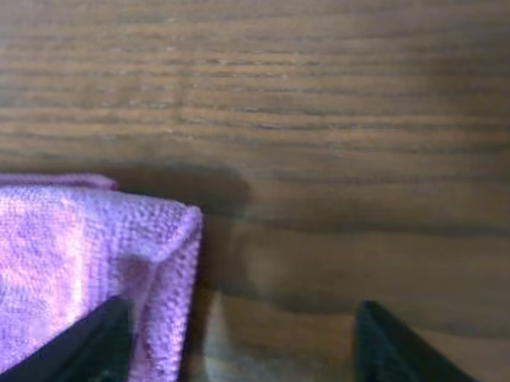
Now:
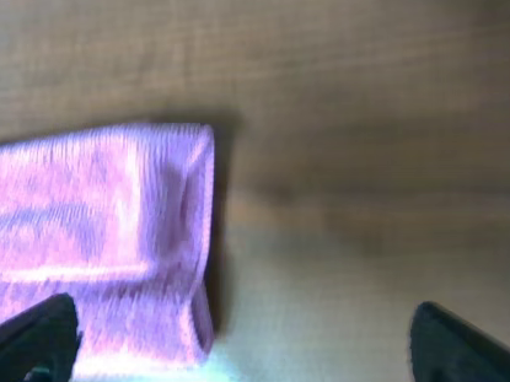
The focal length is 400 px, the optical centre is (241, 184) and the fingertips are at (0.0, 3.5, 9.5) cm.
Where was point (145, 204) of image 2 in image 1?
[87, 304]
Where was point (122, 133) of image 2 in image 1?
[72, 194]
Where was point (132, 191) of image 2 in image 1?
[73, 280]
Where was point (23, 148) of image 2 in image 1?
out of view
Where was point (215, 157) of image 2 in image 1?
[201, 248]
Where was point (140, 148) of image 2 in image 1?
[95, 221]
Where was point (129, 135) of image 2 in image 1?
[82, 200]
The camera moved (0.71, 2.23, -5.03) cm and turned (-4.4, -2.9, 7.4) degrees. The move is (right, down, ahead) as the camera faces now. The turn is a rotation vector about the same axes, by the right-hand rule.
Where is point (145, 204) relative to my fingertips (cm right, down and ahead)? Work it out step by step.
Same point in image 1: (87, 304)
Lens distortion: small
With the camera's turn undone = (87, 304) rotated by (4.4, 2.9, -7.4) degrees = (127, 286)
Parallax in y = 286 - 204 = 82 px
Pixels from centre = 286 - 184 = 102 px
Depth = (focal length * move down - pixels from centre * move ahead) / parallax = (400 * 2.23 - 102 * (-5.03)) / 82 = (892 - (-513.06)) / 82 = 1405.06 / 82 = 17.1 cm
Right of the camera = (x - centre x) * depth / focal length = (145 - 241) * 17.1 / 400 = -4.1 cm
Down from the camera = (y - centre y) * depth / focal length = (204 - 184) * 17.1 / 400 = 0.9 cm
Offset = (right, down, depth) - fingertips = (-4.1, 0.9, 17.1) - (0.0, 3.5, 9.5) = (-4.1, -2.6, 7.6) cm
Would the fingertips close on that exact spot? no
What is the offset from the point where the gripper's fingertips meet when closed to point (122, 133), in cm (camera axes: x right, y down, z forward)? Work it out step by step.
Same point in image 1: (72, 194)
Lens distortion: small
With the camera's turn undone = (72, 194) rotated by (4.4, 2.9, -7.4) degrees = (96, 183)
Parallax in y = 183 - 133 = 50 px
Pixels from centre = 183 - 184 = -1 px
Depth = (focal length * move down - pixels from centre * move ahead) / parallax = (400 * 2.23 - (-1) * (-5.03)) / 50 = (892 - 5.03) / 50 = 886.97 / 50 = 17.7 cm
Right of the camera = (x - centre x) * depth / focal length = (122 - 241) * 17.7 / 400 = -5.3 cm
Down from the camera = (y - centre y) * depth / focal length = (133 - 184) * 17.7 / 400 = -2.3 cm
Offset = (right, down, depth) - fingertips = (-5.3, -2.3, 17.7) - (0.0, 3.5, 9.5) = (-5.3, -5.8, 8.2) cm
Would the fingertips close on that exact spot? no
